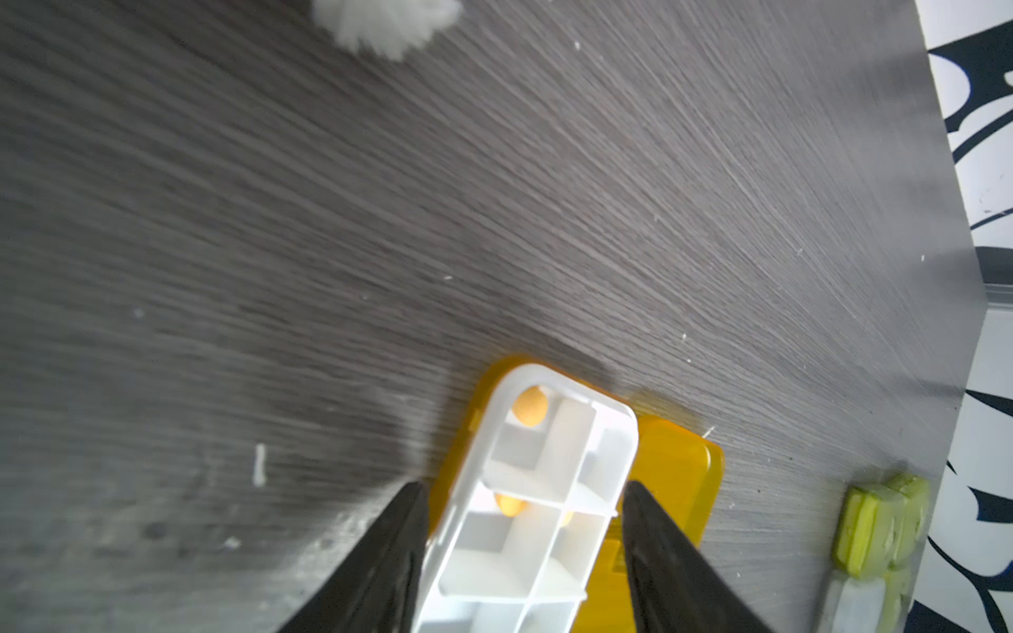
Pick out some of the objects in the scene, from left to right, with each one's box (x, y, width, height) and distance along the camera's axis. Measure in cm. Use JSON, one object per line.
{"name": "white yellow pill organizer", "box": [413, 363, 225, 270], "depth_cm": 9.5}
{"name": "yellow green plastic container", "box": [833, 484, 73, 96], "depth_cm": 29.5}

